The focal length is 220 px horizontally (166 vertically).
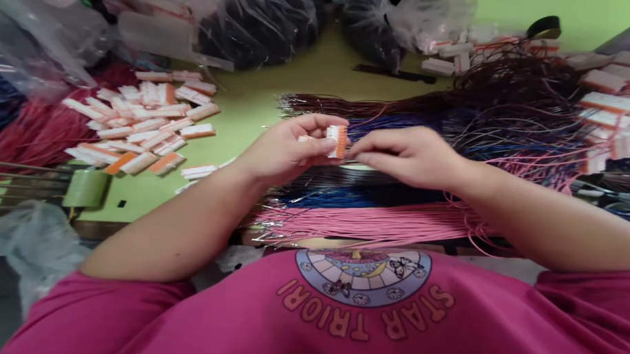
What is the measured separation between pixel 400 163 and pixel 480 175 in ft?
0.237

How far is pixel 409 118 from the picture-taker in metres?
0.328

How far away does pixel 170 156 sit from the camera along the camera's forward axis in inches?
13.11

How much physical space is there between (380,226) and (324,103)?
0.863 ft

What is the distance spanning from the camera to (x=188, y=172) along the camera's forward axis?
1.070 feet

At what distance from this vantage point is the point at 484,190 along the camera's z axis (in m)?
0.178

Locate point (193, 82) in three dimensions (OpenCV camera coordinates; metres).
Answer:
(-0.190, -0.198, 0.368)

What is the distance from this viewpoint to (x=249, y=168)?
0.736ft

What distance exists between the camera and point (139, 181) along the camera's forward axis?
347mm

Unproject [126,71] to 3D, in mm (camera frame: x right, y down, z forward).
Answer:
(-291, -219, 377)

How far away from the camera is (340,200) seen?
0.305 m

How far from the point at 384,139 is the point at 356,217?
0.157 meters

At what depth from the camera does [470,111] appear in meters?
0.282

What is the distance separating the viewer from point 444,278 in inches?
6.81

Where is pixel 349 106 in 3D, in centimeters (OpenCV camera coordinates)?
(5.7, -14.9, 33.8)

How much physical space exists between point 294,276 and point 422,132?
204 millimetres

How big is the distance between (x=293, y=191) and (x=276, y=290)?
158mm
